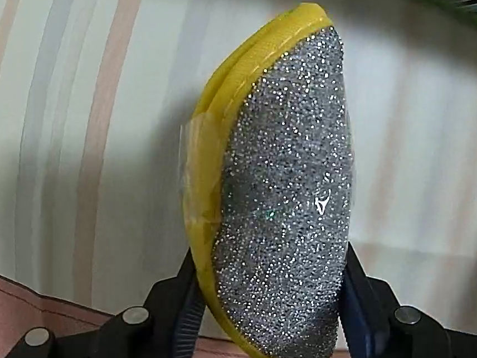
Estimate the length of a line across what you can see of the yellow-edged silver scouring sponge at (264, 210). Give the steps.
True size ≈ 4.5 cm
Endpoints: (182, 206), (350, 215)
Size in pixels = √((350 - 182)² + (215 - 206)²) = 168 px
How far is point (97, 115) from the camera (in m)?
0.168
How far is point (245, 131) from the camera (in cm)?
7.9
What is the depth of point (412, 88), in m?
0.187
